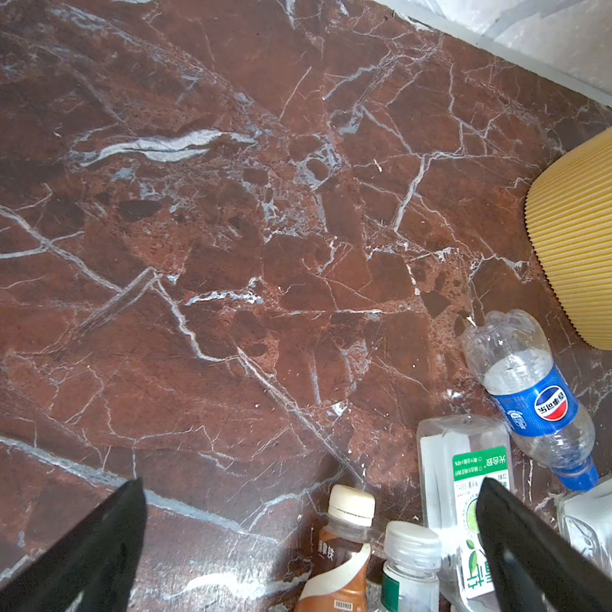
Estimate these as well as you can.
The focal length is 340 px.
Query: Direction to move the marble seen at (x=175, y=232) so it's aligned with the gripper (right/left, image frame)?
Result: Right
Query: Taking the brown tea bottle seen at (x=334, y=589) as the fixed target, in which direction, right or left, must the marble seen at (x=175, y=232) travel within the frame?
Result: Right
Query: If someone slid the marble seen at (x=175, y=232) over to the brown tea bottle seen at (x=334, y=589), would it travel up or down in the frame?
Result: Down
